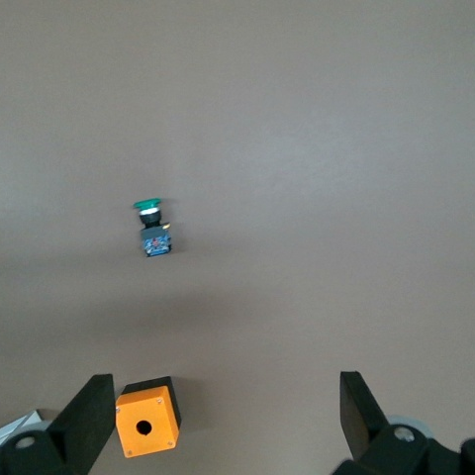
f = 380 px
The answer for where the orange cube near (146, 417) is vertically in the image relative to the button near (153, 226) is down.
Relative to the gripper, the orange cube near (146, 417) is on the left.
